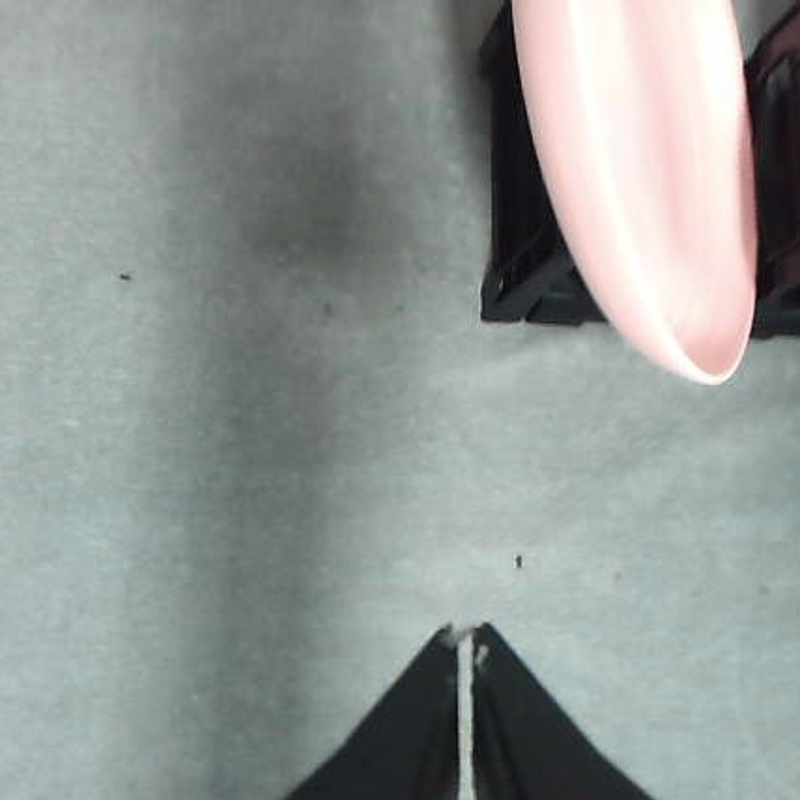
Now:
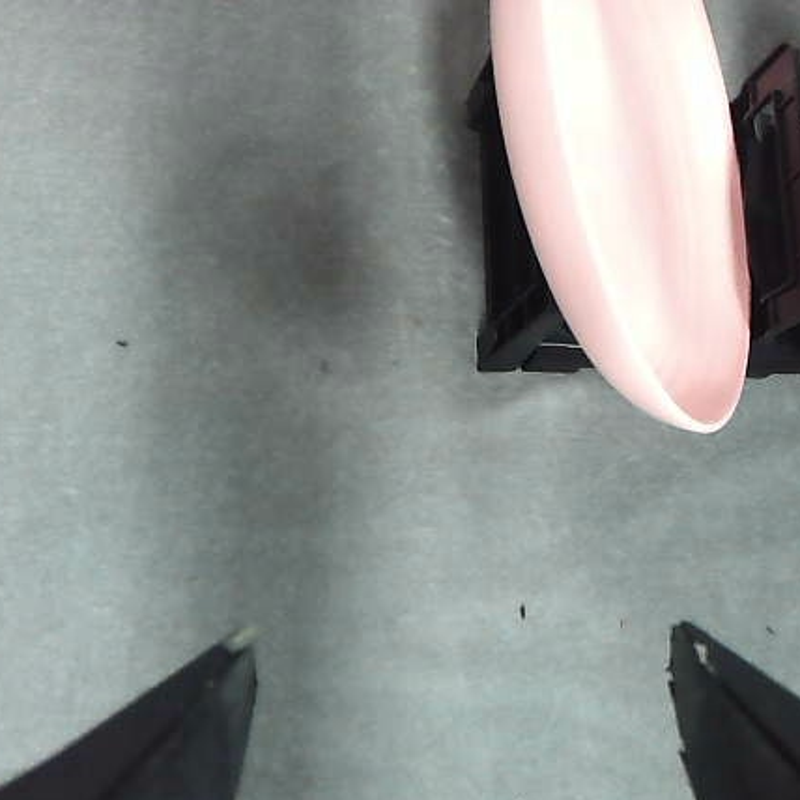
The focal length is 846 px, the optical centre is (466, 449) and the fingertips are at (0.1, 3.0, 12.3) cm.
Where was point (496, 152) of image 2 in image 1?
[507, 100]
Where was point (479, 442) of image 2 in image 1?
[481, 391]
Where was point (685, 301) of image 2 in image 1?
[692, 256]
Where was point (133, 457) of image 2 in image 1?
[134, 391]
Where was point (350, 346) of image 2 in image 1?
[354, 290]
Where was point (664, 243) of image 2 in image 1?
[674, 197]
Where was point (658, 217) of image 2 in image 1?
[669, 171]
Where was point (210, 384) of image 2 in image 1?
[212, 322]
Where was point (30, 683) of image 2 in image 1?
[27, 610]
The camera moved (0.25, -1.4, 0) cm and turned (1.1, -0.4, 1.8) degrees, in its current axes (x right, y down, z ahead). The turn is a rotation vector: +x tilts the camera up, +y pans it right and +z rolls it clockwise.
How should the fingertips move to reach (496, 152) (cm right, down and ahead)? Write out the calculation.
In image 1: (507, 100)
Lens distortion: small
Corrected for the turn = (507, 100) rotated by (-1.1, 0.4, -1.8) degrees = (502, 118)
Parallax in y = 118 - 152 = -34 px
Pixels from centre = 118 - 449 = -331 px
Depth = (focal length * move down - pixels from centre * move ahead) / parallax = (846 * (-1.4) - (-331) * 0) / (-34) = (-1184.4 - 0) / (-34) = -1184.4 / (-34) = 34.8 cm
Right of the camera = (x - centre x) * depth / focal length = (496 - 466) * 34.8 / 846 = 1.2 cm
Down from the camera = (y - centre y) * depth / focal length = (152 - 449) * 34.8 / 846 = -12.2 cm
Offset = (right, down, depth) - fingertips = (1.2, -12.2, 34.8) - (0.1, 3.0, 12.3) = (1.1, -15.2, 22.5) cm
If I closed now, would that point be between the fingertips? no
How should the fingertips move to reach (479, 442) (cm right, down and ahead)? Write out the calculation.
In image 1: (481, 391)
Lens distortion: small
Corrected for the turn = (481, 391) rotated by (-1.1, 0.4, -1.8) degrees = (485, 407)
Parallax in y = 407 - 442 = -35 px
Pixels from centre = 407 - 449 = -42 px
Depth = (focal length * move down - pixels from centre * move ahead) / parallax = (846 * (-1.4) - (-42) * 0) / (-35) = (-1184.4 - 0) / (-35) = -1184.4 / (-35) = 33.8 cm
Right of the camera = (x - centre x) * depth / focal length = (479 - 466) * 33.8 / 846 = 0.5 cm
Down from the camera = (y - centre y) * depth / focal length = (442 - 449) * 33.8 / 846 = -0.3 cm
Offset = (right, down, depth) - fingertips = (0.5, -0.3, 33.8) - (0.1, 3.0, 12.3) = (0.4, -3.3, 21.5) cm
If I closed now, would that point be between the fingertips? no
